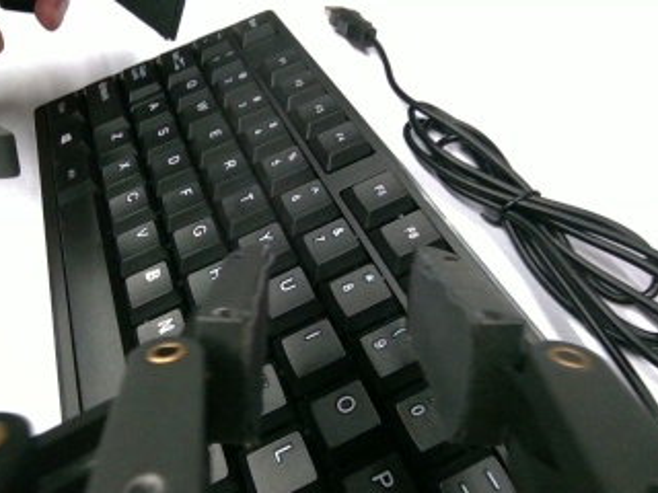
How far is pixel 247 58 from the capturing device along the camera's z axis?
0.664ft

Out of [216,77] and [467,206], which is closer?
[467,206]

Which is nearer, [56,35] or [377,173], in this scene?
[377,173]

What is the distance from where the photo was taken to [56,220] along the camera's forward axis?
0.537ft

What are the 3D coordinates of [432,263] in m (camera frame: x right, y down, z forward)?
(0.020, 0.003, 0.088)

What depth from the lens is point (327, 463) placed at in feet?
0.350

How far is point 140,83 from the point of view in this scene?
7.92 inches

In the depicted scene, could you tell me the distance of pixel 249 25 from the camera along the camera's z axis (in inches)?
8.48

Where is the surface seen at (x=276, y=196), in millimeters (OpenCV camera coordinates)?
(-19, -18, 155)

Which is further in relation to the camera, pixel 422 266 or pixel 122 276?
pixel 122 276

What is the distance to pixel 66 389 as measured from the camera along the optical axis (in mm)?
126

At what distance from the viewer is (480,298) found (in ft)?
0.245

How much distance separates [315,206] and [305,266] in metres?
0.020

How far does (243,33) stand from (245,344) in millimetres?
186

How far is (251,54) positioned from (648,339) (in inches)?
7.28

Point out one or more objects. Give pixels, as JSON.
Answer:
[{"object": "coiled cable", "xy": [560, 224]}]

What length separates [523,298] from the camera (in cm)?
14.6

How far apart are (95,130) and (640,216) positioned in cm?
21.2
